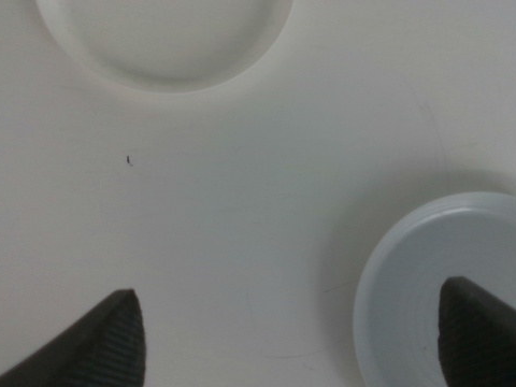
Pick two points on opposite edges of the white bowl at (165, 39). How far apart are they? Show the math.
Physical span ≈ 15.0 cm
Edges: (61, 46), (271, 46)
Span in pixels = 271 - 61 = 210 px
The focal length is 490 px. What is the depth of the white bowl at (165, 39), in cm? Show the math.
Distance from the camera = focal length * physical span / span in pixels = 490 * 15.0 / 210 = 35.0 cm
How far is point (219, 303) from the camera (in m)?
0.336
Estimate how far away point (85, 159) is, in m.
0.344
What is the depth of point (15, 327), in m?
0.325
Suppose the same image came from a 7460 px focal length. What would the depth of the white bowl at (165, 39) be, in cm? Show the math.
Distance from the camera = focal length * physical span / span in pixels = 7460 * 15.0 / 210 = 532.9 cm
